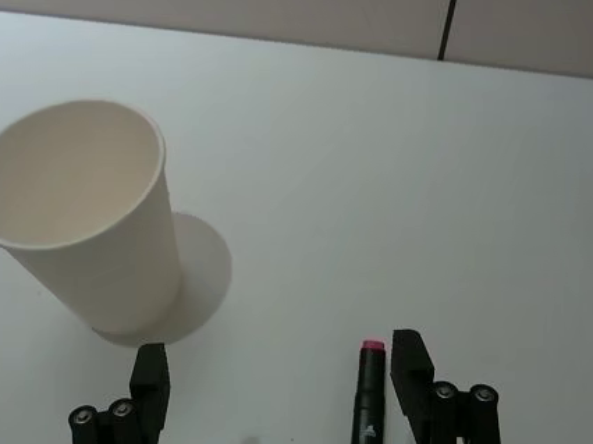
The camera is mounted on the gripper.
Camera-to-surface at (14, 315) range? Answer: 31.7 cm
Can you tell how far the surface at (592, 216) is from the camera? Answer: 35.7 cm
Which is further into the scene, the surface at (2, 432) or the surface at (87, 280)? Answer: the surface at (2, 432)
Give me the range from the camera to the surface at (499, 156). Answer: 38.6 cm
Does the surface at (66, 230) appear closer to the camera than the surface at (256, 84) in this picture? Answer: yes
